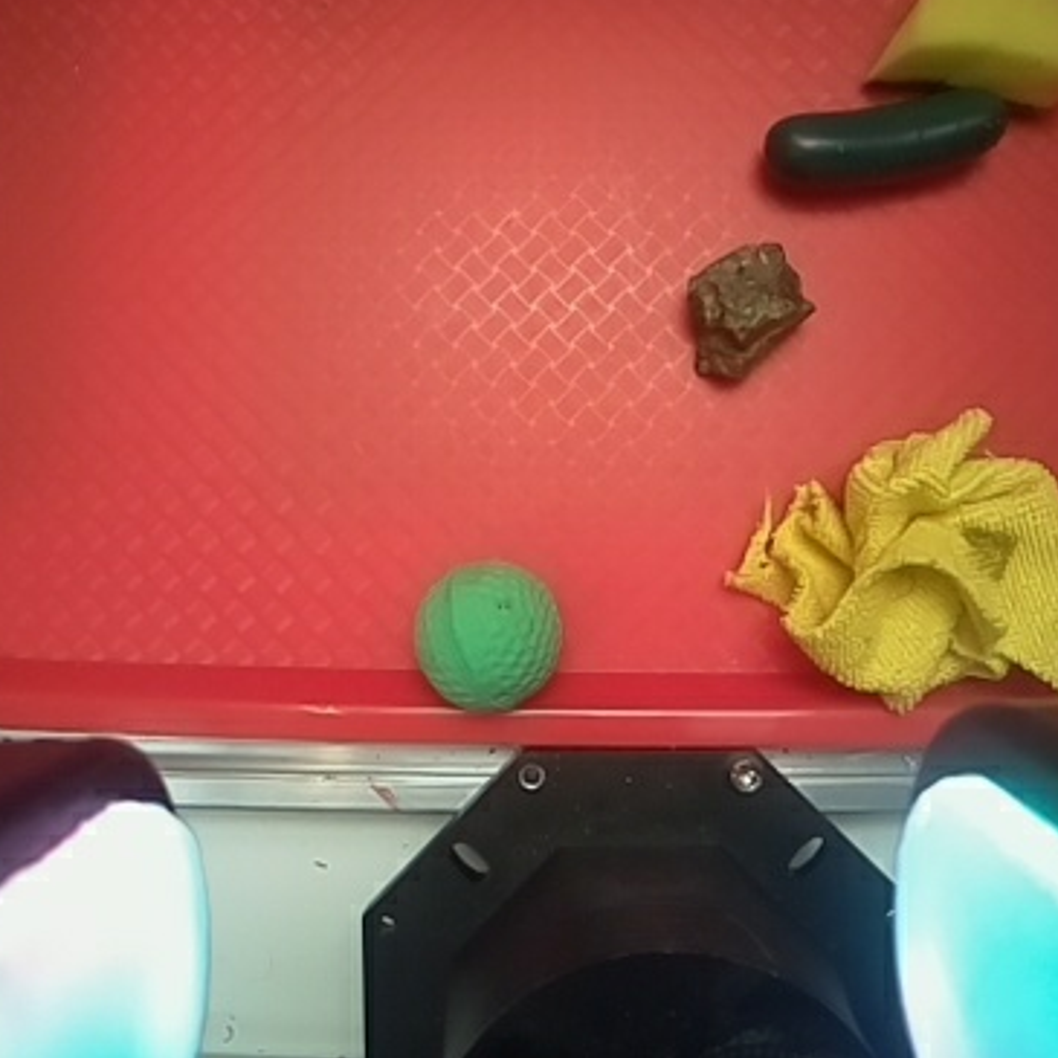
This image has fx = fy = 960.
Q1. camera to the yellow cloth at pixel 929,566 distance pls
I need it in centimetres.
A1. 25.4 cm.

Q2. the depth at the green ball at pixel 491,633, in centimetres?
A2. 25.3 cm.

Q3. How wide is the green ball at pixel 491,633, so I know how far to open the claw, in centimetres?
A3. 3.9 cm.

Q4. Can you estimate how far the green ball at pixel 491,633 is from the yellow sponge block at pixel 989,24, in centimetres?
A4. 22.3 cm.

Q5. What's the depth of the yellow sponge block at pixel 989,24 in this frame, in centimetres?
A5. 26.6 cm.

